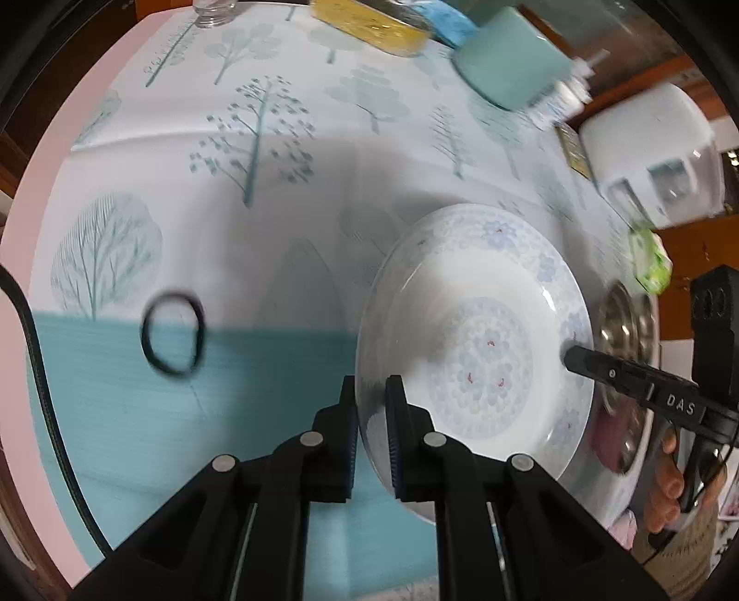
Q: Tell me how far it is between the spot at pixel [555, 139] and the spot at pixel [237, 267].
[A] 42.5 centimetres [B] 64.7 centimetres
A: A
Q: Estimate the distance between the camera and the spot at pixel [311, 419].
[A] 7.1 centimetres [B] 14.8 centimetres [C] 10.3 centimetres [D] 4.9 centimetres
A: B
Q: What's the z-distance of the spot at pixel [414, 549] from the camera?
[A] 8.1 centimetres [B] 16.3 centimetres
A: B
